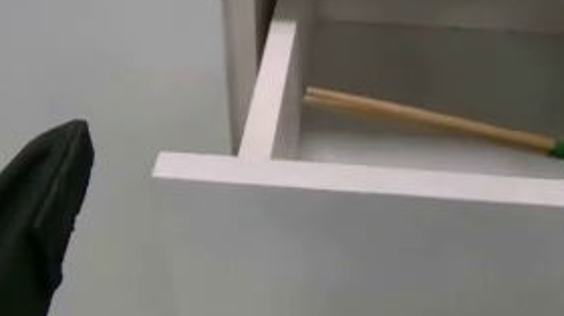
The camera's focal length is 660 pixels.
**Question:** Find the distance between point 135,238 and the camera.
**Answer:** 61.0 centimeters

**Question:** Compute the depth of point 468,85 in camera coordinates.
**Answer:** 63.0 centimeters

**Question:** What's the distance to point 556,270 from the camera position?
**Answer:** 30.8 centimeters

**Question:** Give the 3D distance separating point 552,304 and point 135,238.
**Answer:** 39.4 centimeters

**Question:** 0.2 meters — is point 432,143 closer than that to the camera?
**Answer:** no

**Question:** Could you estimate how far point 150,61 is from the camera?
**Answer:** 48.7 centimeters

